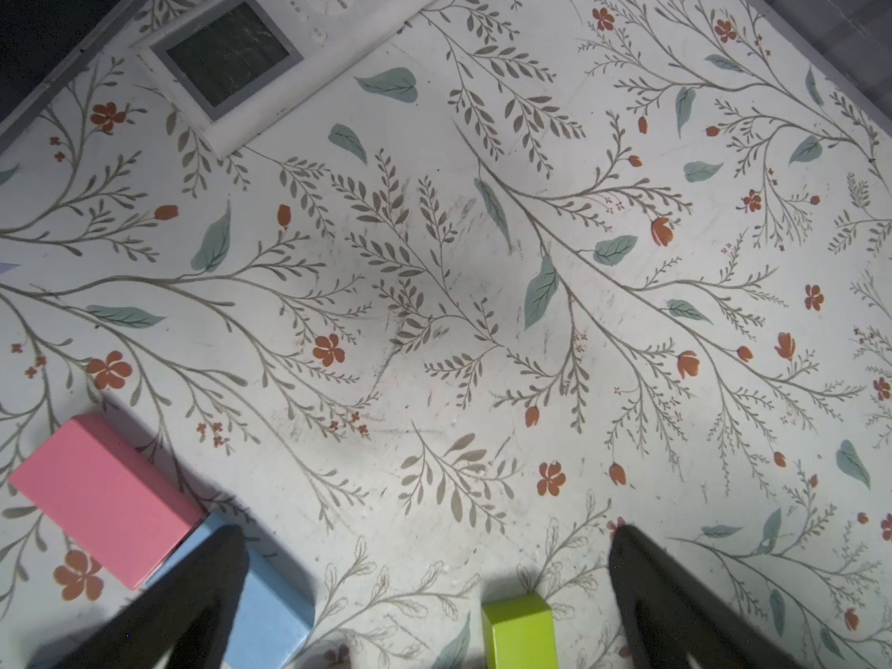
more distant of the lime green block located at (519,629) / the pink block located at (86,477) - the lime green block
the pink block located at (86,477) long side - 6.0 centimetres
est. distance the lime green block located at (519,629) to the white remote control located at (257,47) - 27.1 centimetres
